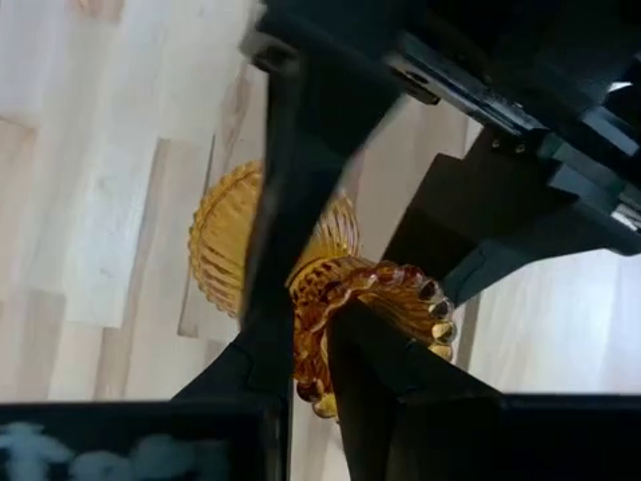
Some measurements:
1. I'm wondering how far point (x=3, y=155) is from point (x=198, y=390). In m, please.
0.340 metres
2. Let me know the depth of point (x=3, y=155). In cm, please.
30.3 centimetres
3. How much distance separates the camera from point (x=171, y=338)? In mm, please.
339 millimetres
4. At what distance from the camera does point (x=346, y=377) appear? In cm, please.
8.3 centimetres
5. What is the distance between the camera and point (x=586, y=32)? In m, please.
0.089 metres
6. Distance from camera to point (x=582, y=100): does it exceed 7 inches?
no
